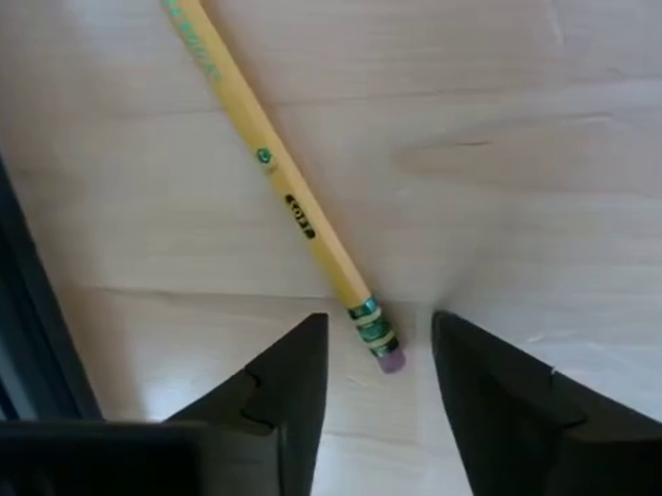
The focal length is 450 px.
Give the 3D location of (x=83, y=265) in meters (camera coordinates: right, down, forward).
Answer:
(-0.071, 0.005, 0.127)

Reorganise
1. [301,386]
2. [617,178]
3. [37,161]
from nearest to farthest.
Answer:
[301,386] → [617,178] → [37,161]

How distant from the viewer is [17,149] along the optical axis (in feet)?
0.387

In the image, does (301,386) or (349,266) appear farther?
(349,266)

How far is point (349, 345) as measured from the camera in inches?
4.65

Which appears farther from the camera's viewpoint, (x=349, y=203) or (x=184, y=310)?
(x=184, y=310)

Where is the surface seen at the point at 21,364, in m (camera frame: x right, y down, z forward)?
(-0.091, 0.034, 0.128)

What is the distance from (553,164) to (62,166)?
12.0 cm

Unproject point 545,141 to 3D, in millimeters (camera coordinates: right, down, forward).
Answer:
(44, -22, 91)

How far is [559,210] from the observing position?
9.5 cm

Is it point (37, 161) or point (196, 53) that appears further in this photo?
point (37, 161)

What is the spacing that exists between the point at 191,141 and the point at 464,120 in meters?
0.063

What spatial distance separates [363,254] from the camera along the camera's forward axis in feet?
0.354

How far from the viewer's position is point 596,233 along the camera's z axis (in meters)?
0.095

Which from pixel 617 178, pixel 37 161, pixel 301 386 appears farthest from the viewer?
pixel 37 161

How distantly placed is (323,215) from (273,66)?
0.113 ft

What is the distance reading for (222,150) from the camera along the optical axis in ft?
0.348

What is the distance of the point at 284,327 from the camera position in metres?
0.120

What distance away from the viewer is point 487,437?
76mm

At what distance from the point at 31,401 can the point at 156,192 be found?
0.078 metres

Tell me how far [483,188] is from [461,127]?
1.4cm

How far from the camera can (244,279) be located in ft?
0.385

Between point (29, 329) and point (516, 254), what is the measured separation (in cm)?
13.5
